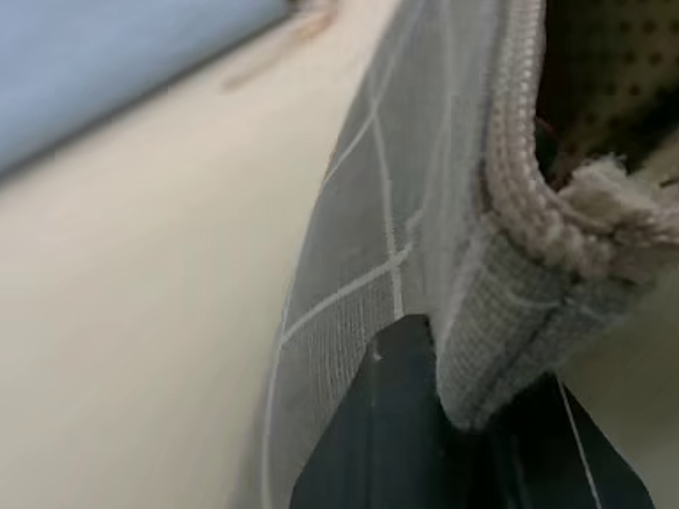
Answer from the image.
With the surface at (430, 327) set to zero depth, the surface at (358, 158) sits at 0.082 m.
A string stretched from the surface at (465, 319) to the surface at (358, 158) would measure 0.100 m.
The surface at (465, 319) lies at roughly 0.064 m from the camera.
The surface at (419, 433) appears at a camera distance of 0.064 m.
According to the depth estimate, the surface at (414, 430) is 0.064 m from the camera.
